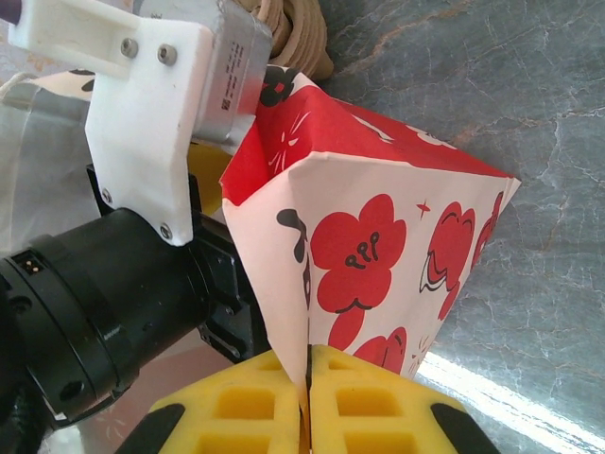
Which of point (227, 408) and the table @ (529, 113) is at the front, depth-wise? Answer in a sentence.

Point (227, 408) is nearer the lens.

